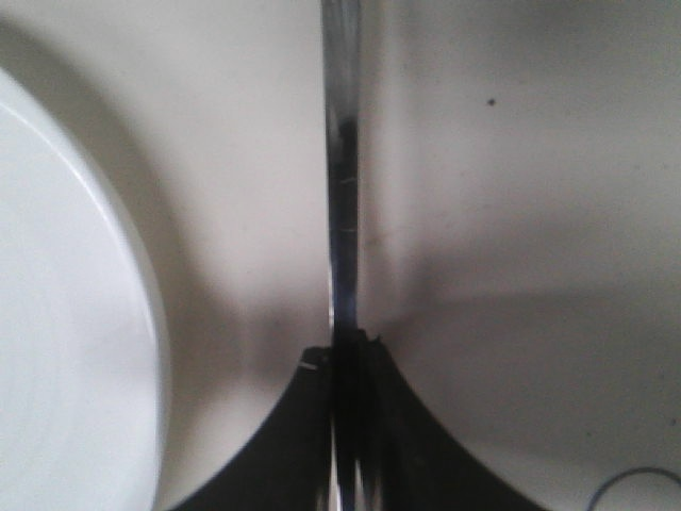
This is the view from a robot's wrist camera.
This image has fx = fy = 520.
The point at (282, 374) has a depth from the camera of 13.5 centimetres.
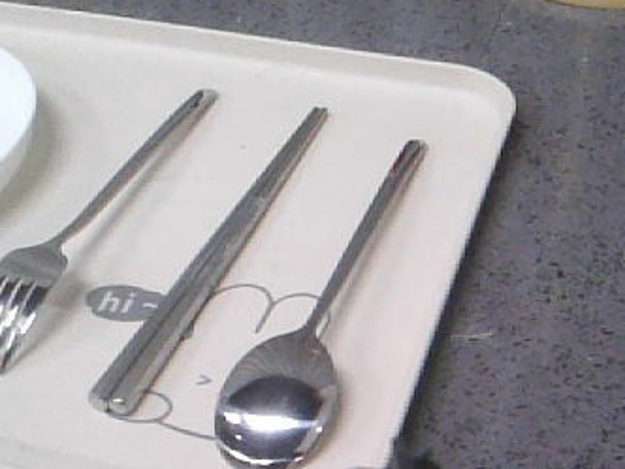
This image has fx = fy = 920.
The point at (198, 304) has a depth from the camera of 33.5 centimetres.
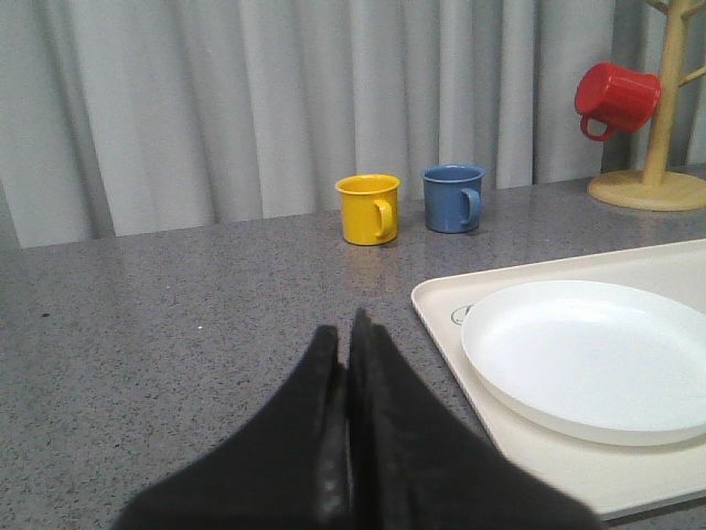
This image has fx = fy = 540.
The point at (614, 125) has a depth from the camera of 68.3 centimetres.
